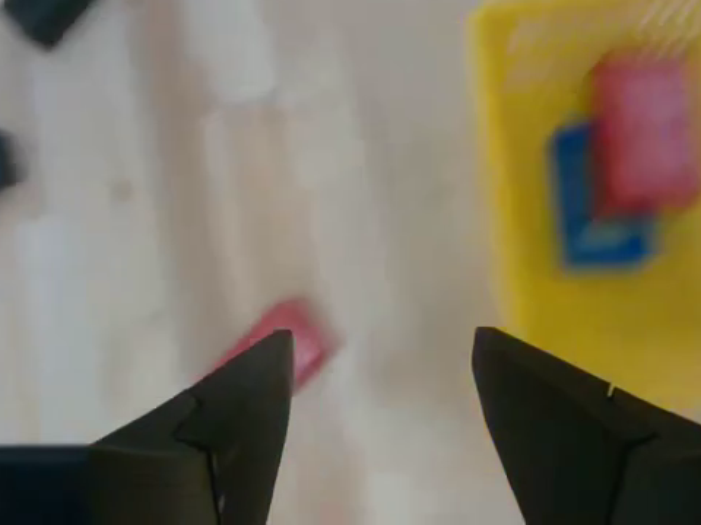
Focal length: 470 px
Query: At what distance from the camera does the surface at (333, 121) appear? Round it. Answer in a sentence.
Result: The depth of the surface at (333, 121) is 10 in.
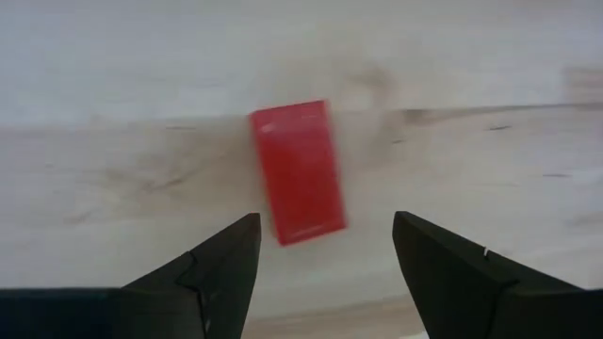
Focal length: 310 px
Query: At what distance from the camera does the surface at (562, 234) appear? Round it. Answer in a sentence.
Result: The depth of the surface at (562, 234) is 8 in.
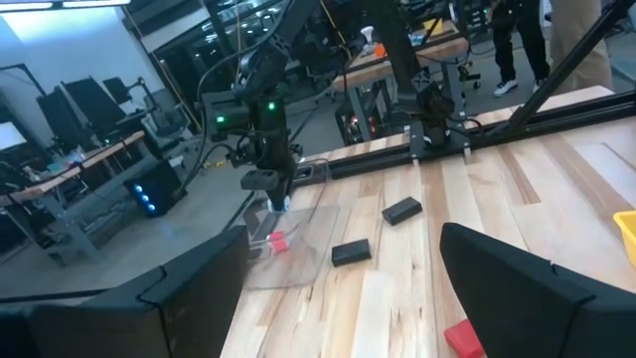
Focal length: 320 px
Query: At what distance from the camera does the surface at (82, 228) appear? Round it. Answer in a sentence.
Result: The depth of the surface at (82, 228) is 136 in.
